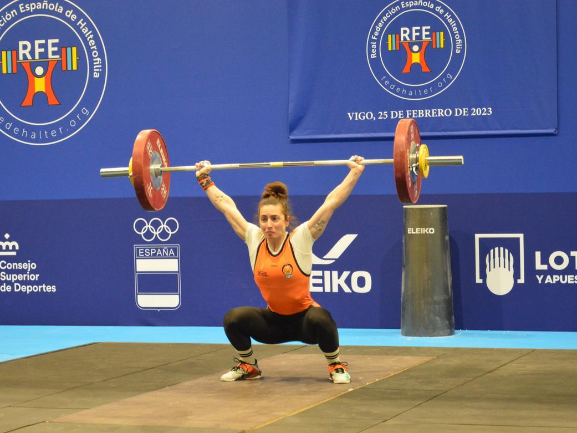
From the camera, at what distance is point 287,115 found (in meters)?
12.4

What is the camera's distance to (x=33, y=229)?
44.2 ft

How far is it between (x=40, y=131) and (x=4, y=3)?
3.78 feet

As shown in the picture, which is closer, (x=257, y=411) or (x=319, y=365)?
(x=257, y=411)

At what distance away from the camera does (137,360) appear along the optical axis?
9926mm

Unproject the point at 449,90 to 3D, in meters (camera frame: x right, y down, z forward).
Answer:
(1.19, -0.93, 11.80)

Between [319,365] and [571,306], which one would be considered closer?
[319,365]

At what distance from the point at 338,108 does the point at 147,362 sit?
320 centimetres

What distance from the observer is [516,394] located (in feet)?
24.9

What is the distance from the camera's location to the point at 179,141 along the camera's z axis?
12825mm

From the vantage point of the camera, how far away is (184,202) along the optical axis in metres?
12.9

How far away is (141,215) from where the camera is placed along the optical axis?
42.9 feet

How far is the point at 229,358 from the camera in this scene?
9747mm

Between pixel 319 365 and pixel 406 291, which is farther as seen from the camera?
pixel 406 291

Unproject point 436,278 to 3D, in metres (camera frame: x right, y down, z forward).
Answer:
(1.06, 0.44, 11.42)

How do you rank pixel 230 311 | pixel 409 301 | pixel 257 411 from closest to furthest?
pixel 257 411 < pixel 230 311 < pixel 409 301

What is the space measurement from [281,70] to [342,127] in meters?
0.74

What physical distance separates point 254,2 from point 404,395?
5.59 metres

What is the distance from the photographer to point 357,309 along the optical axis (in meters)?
12.3

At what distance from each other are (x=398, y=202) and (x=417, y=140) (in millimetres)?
3187

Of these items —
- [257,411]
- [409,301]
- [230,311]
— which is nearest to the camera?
[257,411]

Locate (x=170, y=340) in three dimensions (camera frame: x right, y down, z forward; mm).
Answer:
(-873, 918, 11794)

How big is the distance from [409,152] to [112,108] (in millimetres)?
5198
